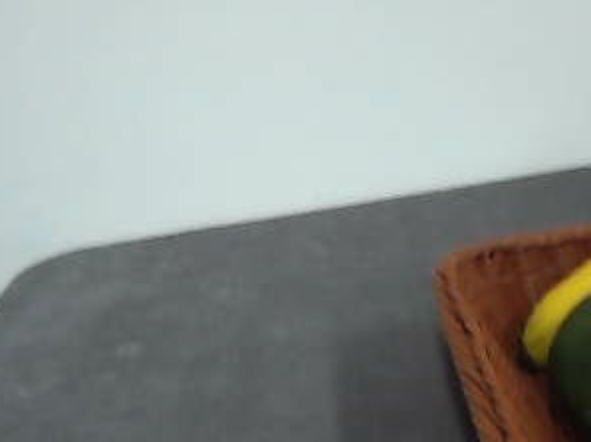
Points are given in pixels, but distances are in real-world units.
The vector from the spot at (459, 14) to the spot at (254, 207) has a length of 22 cm.
The vector from the spot at (377, 266) to the spot at (421, 373) has a length of 16 cm.
The vector from the spot at (151, 256) to the spot at (68, 98) has a length of 14 cm.
The camera sees the spot at (421, 373) at a depth of 48 cm.
By my estimate, the spot at (254, 207) is 74 cm from the camera.
From the lens, the spot at (54, 80) is about 71 cm away.
